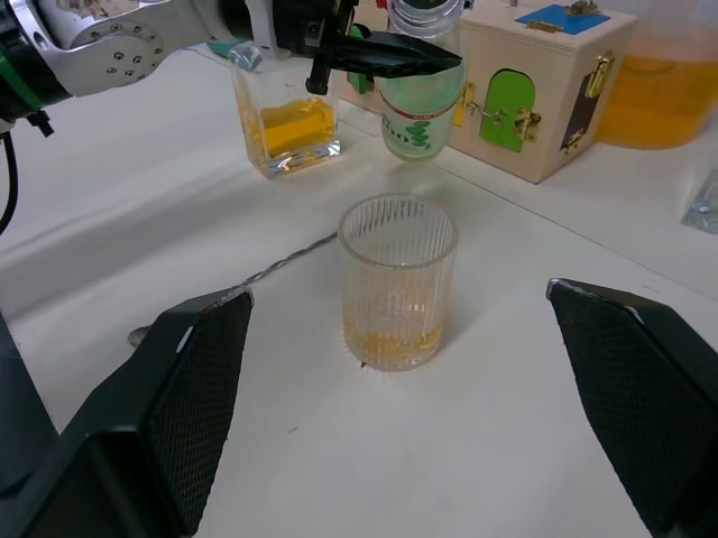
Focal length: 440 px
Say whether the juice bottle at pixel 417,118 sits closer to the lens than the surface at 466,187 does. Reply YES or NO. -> YES
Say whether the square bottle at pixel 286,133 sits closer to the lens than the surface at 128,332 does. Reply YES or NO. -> NO
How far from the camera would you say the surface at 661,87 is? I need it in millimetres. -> Around 441 mm.
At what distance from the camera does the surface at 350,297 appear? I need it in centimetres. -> It's about 25.7 cm away.
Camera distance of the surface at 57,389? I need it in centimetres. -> About 27.0 cm.
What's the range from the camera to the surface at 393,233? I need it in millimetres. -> I'd estimate 274 mm.
